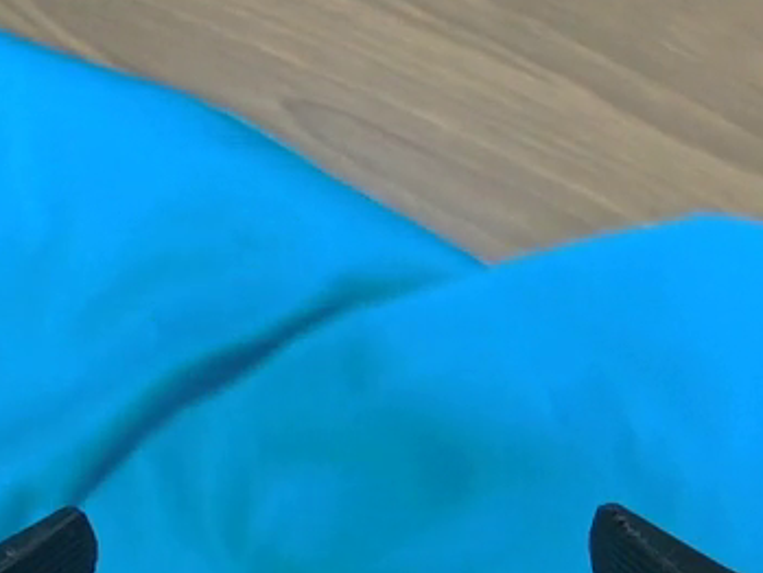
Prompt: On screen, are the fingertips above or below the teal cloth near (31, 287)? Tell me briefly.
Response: In the photo, the fingertips are below the teal cloth near (31, 287).

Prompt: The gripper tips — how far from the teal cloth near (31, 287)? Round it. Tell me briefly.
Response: About 17 cm from the teal cloth near (31, 287).

